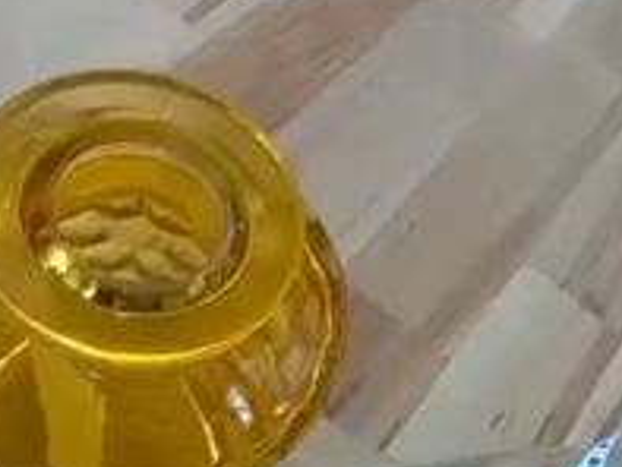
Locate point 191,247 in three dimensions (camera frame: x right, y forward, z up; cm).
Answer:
(-1.6, 15.3, -0.2)

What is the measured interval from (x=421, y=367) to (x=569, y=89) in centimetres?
13.9

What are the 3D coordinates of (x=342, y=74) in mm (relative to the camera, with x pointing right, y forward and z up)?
(12, 364, 54)

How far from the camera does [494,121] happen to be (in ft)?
1.22

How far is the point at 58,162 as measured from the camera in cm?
15.3

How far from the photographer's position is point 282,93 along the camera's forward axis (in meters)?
0.35

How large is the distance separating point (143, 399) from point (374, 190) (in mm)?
206

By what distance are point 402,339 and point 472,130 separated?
0.09 m

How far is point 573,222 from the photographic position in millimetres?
357

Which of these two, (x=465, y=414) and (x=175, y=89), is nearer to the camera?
(x=175, y=89)

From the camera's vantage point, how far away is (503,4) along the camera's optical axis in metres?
0.40

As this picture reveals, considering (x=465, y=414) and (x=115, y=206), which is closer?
(x=115, y=206)

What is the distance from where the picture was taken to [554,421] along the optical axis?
315 millimetres

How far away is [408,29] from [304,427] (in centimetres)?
24.4

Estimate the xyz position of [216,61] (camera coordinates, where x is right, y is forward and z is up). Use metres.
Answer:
(-0.028, 0.353, 0.054)

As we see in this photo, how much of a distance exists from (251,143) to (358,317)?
161 mm

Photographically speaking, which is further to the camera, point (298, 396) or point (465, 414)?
point (465, 414)

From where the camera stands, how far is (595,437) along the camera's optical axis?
1.035 feet

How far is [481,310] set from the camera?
0.33 m

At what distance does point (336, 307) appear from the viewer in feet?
0.57

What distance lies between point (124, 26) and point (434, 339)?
0.14 meters
